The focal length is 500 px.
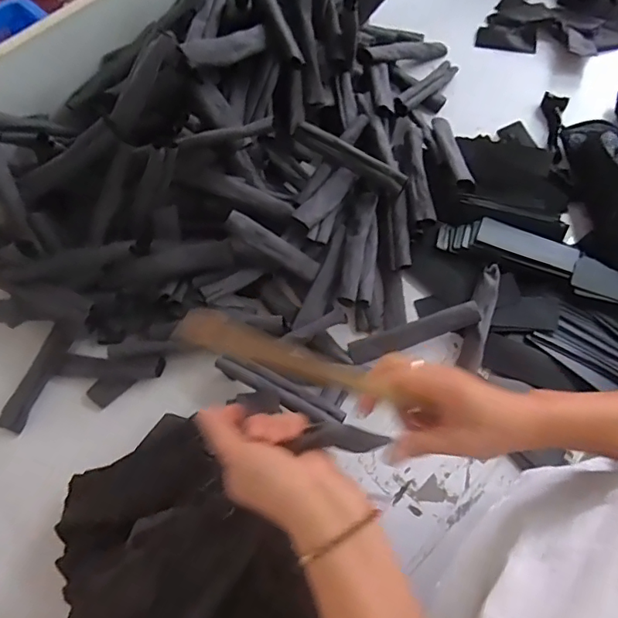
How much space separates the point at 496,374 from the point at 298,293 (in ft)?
1.038

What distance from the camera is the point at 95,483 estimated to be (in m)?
0.622

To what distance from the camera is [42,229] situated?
0.720 m

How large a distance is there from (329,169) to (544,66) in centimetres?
50.9

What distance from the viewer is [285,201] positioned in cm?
77.7

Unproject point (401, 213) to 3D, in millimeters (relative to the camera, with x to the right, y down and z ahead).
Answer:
(143, -147, 752)

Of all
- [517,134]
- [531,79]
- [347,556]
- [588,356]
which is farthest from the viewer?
[531,79]

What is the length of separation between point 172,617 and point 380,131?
0.706m

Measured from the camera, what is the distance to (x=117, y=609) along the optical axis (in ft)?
1.720

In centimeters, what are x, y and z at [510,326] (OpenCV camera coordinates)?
(29.1, 2.5, 70.3)

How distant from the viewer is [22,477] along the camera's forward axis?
0.709 meters

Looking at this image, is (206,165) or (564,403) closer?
(564,403)

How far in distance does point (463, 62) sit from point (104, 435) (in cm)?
89.7

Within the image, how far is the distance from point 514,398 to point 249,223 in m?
0.439

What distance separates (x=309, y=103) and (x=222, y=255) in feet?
0.915

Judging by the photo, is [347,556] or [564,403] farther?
[564,403]

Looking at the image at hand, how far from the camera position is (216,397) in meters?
0.768

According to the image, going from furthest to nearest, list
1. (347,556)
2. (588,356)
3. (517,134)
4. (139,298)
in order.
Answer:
1. (517,134)
2. (139,298)
3. (588,356)
4. (347,556)

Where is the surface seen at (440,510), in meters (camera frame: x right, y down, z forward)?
(0.169, 0.257, 0.635)

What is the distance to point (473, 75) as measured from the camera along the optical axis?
92.7cm

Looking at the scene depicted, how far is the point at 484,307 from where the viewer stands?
27.91 inches

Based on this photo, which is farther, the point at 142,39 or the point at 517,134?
the point at 517,134

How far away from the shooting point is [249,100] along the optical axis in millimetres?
738
